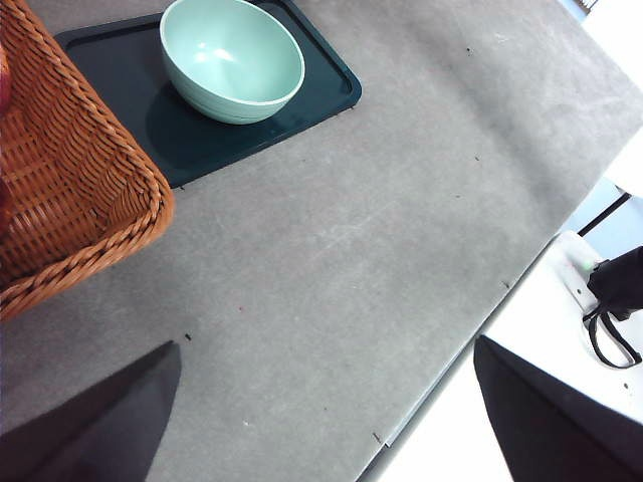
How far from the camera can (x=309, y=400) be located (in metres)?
0.338

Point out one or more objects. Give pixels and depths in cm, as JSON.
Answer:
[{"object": "bowl", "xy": [233, 58], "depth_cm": 44.0}]

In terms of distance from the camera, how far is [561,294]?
498 mm

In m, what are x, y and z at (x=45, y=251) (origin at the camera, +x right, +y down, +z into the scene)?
(-0.185, 0.006, 0.300)

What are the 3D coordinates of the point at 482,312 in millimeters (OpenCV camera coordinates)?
(149, 69, 444)

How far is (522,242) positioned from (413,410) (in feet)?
0.809

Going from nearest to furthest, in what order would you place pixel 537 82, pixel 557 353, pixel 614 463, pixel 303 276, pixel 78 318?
pixel 614 463
pixel 78 318
pixel 303 276
pixel 557 353
pixel 537 82

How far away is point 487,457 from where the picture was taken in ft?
1.234

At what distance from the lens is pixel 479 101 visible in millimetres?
601

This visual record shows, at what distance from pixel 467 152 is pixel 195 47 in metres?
0.321

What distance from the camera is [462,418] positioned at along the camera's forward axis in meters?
0.383

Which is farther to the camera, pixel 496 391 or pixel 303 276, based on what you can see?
pixel 303 276

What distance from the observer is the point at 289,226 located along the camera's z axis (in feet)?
1.300

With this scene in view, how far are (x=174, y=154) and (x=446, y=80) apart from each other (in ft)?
1.236

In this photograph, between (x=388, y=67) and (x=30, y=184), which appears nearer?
(x=30, y=184)

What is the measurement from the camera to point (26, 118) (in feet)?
1.078

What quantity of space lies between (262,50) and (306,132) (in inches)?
3.35

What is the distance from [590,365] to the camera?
469mm
